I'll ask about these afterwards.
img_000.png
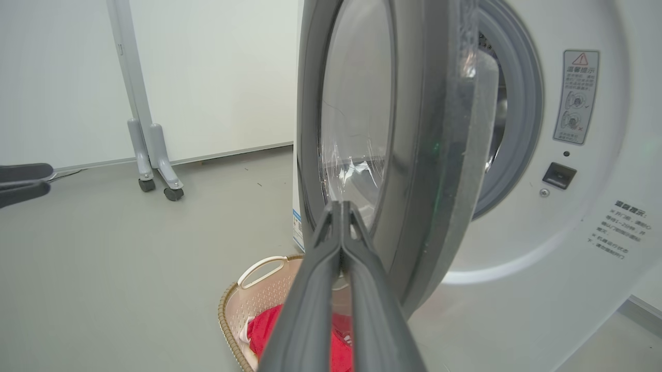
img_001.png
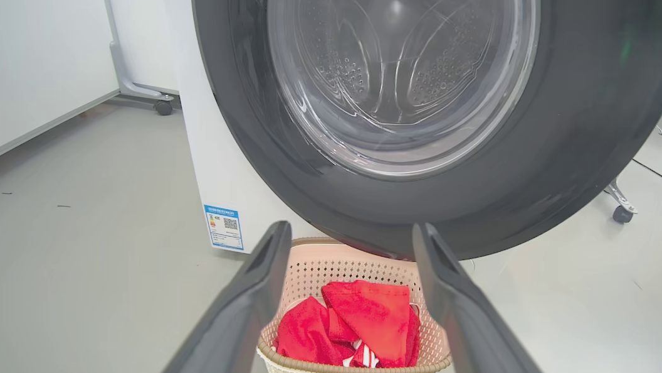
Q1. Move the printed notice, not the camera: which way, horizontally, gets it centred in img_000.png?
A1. Left.

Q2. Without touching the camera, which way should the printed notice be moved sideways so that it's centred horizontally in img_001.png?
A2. Right.

